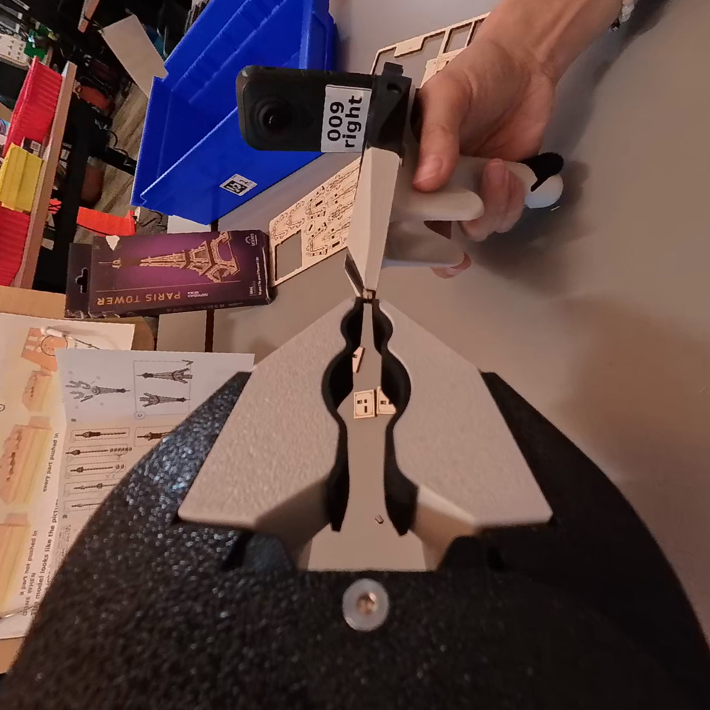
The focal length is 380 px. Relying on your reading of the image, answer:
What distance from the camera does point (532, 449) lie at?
76mm

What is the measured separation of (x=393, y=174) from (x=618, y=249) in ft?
0.49

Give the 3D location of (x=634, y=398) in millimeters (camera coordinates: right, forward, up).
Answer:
(151, 201, -23)

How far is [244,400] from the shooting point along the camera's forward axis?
8.9cm

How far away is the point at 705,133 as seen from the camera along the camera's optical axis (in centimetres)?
19.6

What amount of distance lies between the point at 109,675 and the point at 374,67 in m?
0.49

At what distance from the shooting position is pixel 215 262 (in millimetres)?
437

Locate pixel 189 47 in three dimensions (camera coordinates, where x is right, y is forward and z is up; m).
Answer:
(-0.222, 0.508, 0.415)

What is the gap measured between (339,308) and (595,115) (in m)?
0.24

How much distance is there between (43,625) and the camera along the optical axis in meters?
0.05

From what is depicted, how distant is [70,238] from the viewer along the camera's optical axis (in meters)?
1.71

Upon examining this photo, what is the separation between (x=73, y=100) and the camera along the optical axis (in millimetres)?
1822

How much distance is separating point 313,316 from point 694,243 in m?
0.30

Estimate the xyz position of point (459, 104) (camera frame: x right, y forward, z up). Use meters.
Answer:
(0.051, 0.181, 0.123)

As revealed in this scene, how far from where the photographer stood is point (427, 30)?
34.9 cm

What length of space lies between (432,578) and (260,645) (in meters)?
0.02

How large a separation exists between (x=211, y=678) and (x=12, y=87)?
256.81 inches

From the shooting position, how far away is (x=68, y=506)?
0.37 meters
